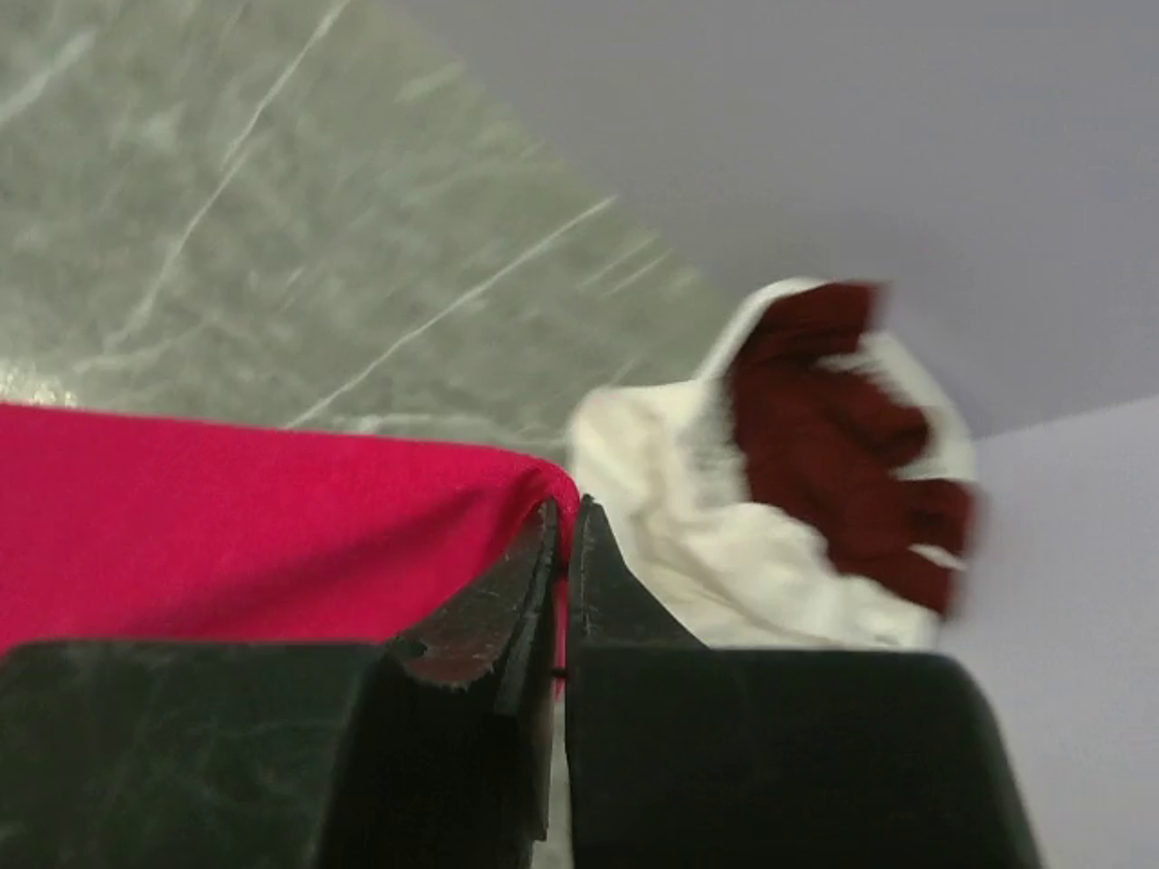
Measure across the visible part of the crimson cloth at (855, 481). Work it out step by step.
Physical size ~ 24.1 cm
Edges: (772, 305), (912, 601)
Size in pixels = sqrt((912 - 772)**2 + (601 - 305)**2) = 327 px
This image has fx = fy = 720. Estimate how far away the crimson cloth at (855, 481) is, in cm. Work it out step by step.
Distance from the camera = focal length * physical size / size in pixels = 720 * 24.1 / 327 = 53.1 cm
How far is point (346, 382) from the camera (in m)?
0.475
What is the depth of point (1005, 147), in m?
0.419
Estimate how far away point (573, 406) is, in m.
0.552
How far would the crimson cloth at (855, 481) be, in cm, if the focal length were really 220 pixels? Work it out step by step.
Distance from the camera = focal length * physical size / size in pixels = 220 * 24.1 / 327 = 16.2 cm
